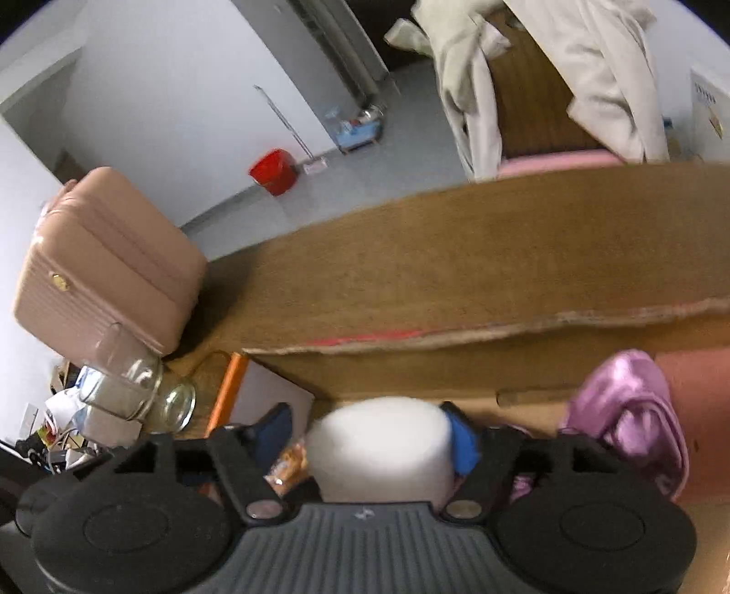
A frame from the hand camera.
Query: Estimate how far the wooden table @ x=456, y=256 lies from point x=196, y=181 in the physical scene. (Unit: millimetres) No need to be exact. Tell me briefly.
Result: About 3272 mm apart.
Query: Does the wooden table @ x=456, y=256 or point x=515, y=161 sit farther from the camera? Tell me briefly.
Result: Point x=515, y=161 is deeper.
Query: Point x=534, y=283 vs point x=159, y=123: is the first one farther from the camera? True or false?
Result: False.
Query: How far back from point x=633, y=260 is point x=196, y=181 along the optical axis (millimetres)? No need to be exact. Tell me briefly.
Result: Point x=196, y=181 sits 2535 mm further back.
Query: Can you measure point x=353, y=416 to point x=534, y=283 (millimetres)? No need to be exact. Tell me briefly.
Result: Roughly 157 mm.
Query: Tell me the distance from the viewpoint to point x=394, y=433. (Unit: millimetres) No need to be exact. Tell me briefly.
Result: About 112 mm.
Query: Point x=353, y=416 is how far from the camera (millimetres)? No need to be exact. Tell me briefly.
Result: Estimated at 122 mm.
